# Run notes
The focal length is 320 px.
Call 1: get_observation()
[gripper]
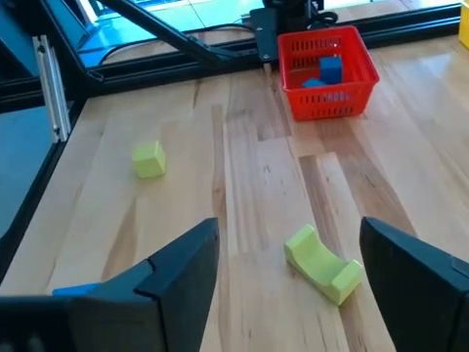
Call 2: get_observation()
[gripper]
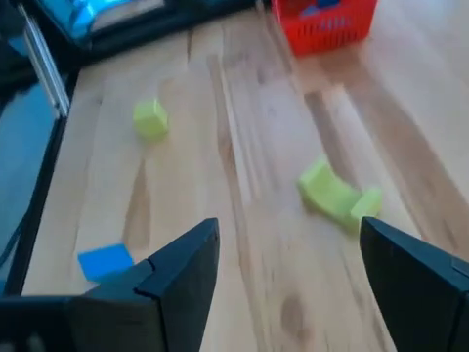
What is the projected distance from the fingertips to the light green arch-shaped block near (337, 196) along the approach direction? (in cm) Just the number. 14.3
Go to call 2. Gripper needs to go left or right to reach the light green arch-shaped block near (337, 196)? right
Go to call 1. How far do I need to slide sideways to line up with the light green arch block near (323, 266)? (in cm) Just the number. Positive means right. 4.1
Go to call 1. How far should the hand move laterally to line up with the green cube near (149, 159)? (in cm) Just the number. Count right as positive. -14.2
